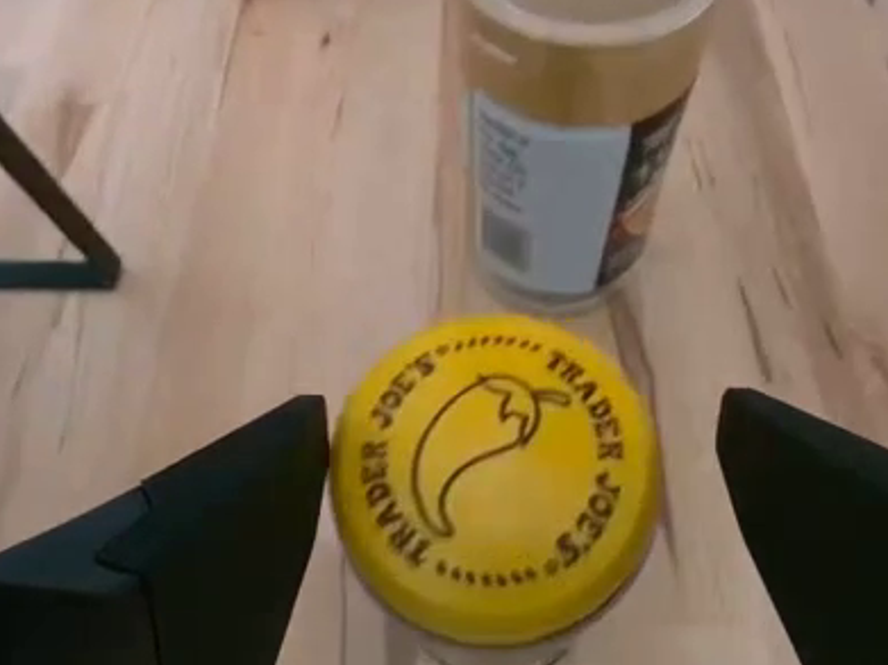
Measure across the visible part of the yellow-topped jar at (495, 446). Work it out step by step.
Actual span ≈ 4.8 cm
Edge pixels: (495, 316), (495, 650)
Apparent span = 650 − 316 = 334 px
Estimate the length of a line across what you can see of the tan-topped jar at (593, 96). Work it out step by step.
Actual span ≈ 5.1 cm
Edge pixels: (468, 96), (687, 96)
Apparent span = 687 − 468 = 219 px
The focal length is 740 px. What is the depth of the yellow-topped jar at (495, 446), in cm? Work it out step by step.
Distance from the camera = focal length × actual span ÷ apparent span = 740 × 4.8 ÷ 334 = 10.6 cm
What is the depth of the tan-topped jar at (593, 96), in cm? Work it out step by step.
Distance from the camera = focal length × actual span ÷ apparent span = 740 × 5.1 ÷ 219 = 17.2 cm
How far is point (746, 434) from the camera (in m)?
0.098
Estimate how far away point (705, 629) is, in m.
0.193
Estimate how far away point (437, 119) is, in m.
0.292
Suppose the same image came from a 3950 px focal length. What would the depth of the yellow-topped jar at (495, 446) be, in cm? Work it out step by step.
Distance from the camera = focal length × actual span ÷ apparent span = 3950 × 4.8 ÷ 334 = 56.8 cm
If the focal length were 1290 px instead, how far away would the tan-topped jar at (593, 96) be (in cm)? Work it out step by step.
Distance from the camera = focal length × actual span ÷ apparent span = 1290 × 5.1 ÷ 219 = 30.0 cm
